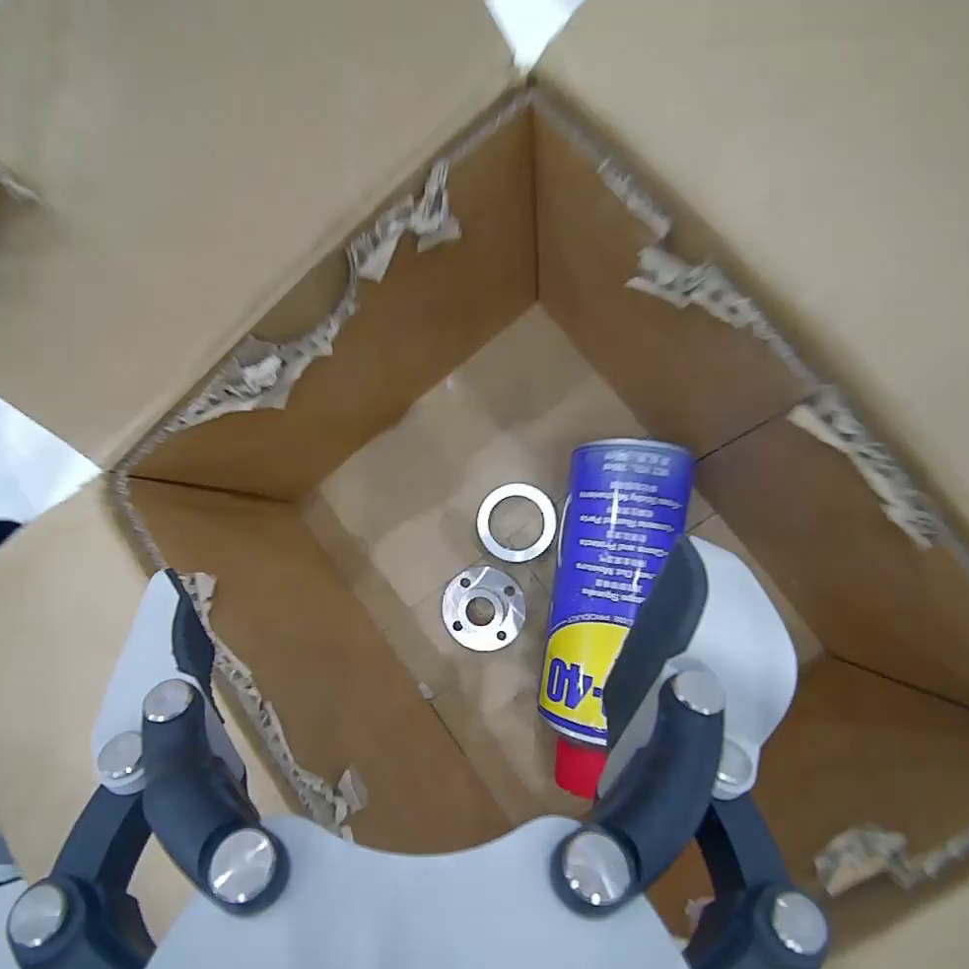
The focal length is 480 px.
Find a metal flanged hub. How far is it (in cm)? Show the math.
Location: (481, 605)
Edge pixels: (473, 567), (493, 648)
Span in pixels = √((493 − 473)² + (648 − 567)²) = 83 px
Actual span ≈ 5.4 cm
Distance from the camera = focal length × actual span / span in pixels = 480 × 5.4 / 83 = 31.2 cm
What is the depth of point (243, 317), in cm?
17.9
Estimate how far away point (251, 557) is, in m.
0.260
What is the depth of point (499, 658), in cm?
31.9
